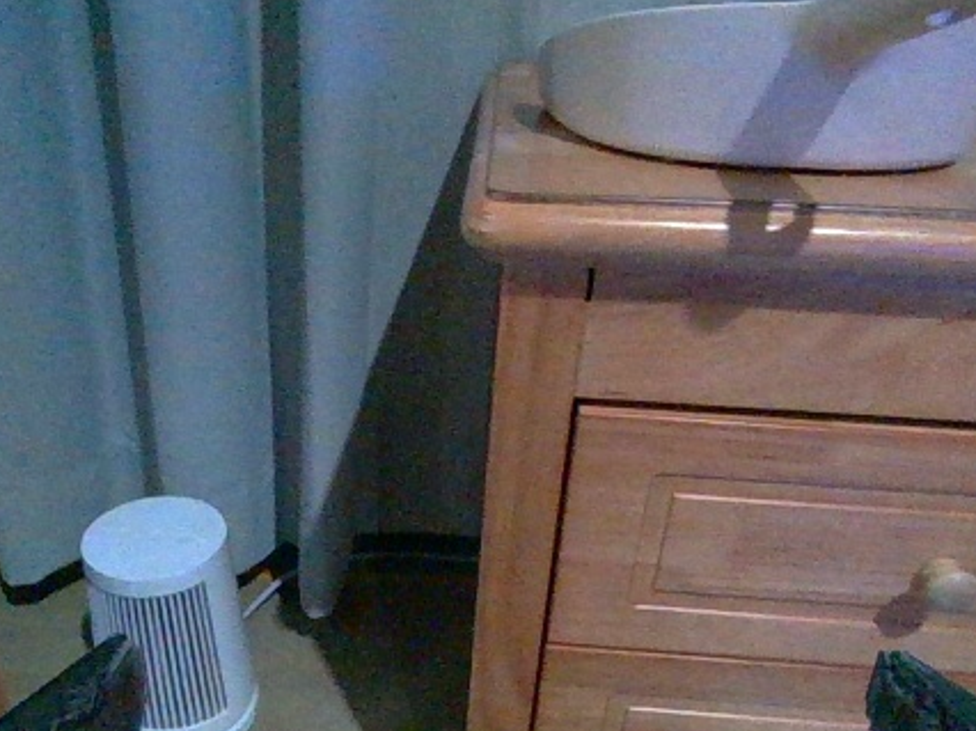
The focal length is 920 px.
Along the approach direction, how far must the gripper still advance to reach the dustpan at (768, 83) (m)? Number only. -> 0.336
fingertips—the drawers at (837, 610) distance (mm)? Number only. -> 401
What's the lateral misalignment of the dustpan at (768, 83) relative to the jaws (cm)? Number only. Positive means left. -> -13.7
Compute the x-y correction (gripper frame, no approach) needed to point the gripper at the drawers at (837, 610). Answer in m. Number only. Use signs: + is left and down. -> [-0.196, 0.209]
